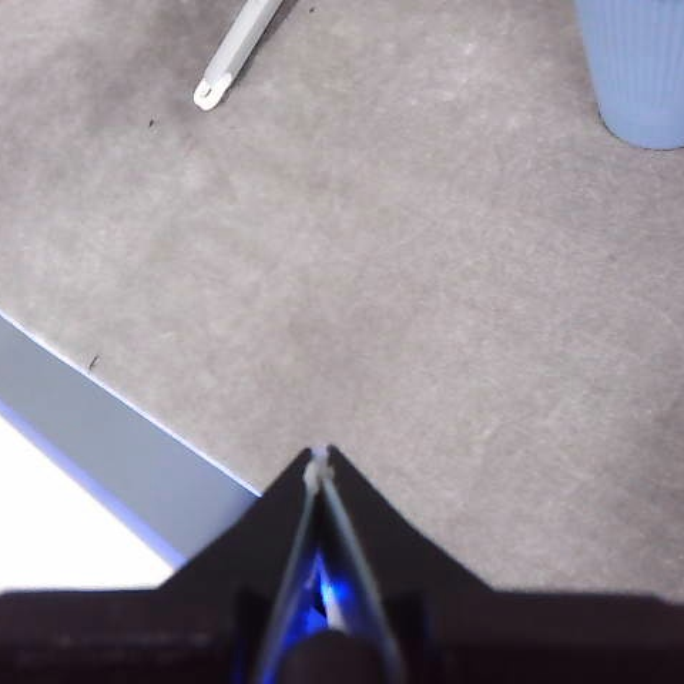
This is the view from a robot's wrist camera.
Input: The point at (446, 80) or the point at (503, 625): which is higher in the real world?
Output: The point at (503, 625).
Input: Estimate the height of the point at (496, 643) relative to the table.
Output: ~9.2 inches.
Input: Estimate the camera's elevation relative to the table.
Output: ~11.1 inches.
